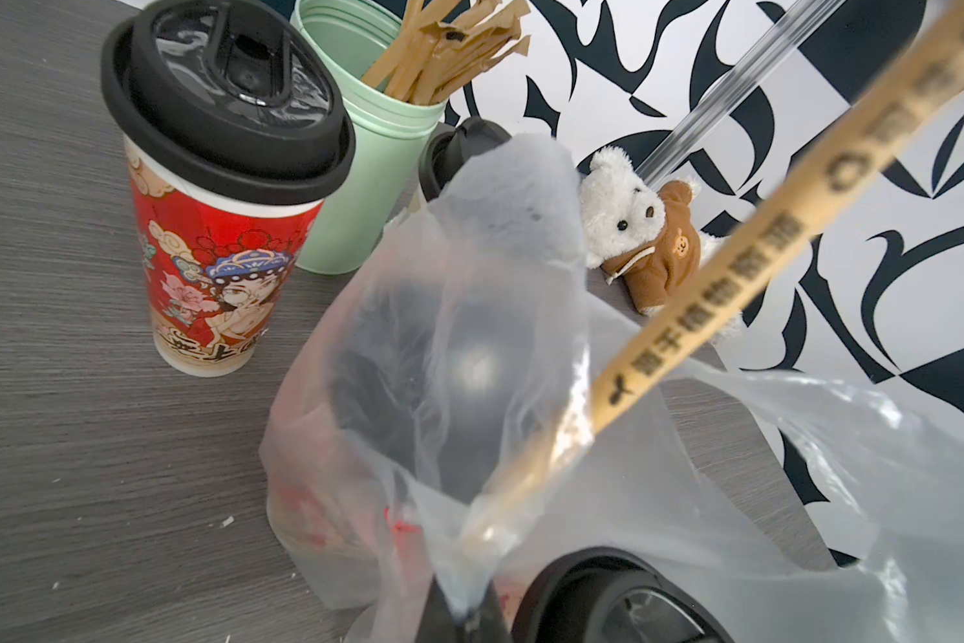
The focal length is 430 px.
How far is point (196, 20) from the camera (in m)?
0.160
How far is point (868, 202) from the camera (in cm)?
59.5
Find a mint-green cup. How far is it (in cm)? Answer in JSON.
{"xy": [348, 28], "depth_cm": 30.3}
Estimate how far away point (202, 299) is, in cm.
20.7
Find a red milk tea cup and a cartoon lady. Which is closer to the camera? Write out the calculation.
Red milk tea cup: pixel (224, 100), depth: about 14.7 cm
Cartoon lady: pixel (245, 275), depth: about 19.7 cm
Depths: 14.7 < 19.7
Closer to the camera: red milk tea cup
